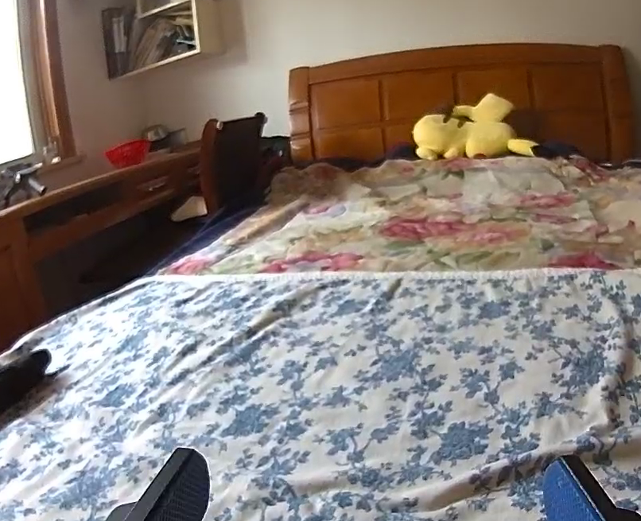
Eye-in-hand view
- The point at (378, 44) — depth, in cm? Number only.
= 202
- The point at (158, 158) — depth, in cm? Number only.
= 209
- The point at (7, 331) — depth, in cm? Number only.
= 121
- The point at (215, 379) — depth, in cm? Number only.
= 60
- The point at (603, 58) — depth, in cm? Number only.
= 168
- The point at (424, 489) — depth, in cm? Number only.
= 35
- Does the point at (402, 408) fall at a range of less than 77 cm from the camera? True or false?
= true
